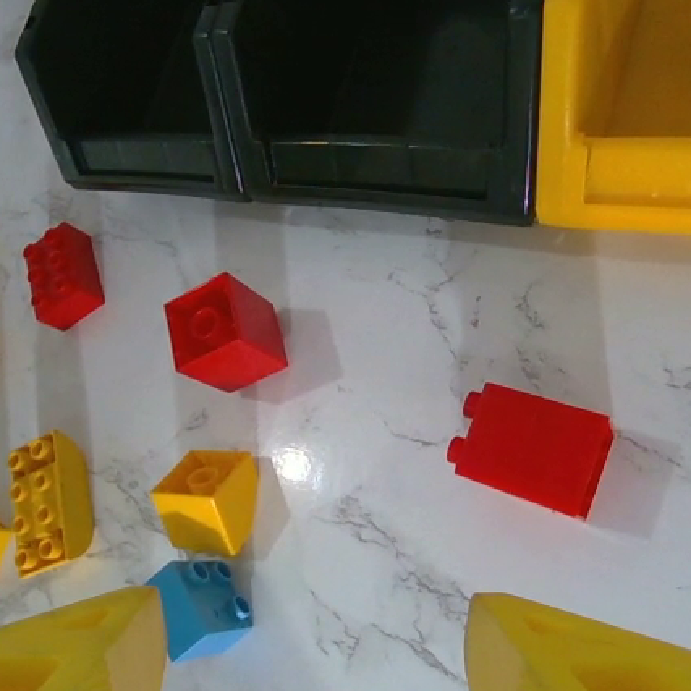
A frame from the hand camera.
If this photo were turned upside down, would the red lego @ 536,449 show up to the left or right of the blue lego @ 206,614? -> left
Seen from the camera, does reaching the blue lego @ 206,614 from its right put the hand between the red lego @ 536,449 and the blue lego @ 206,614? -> yes
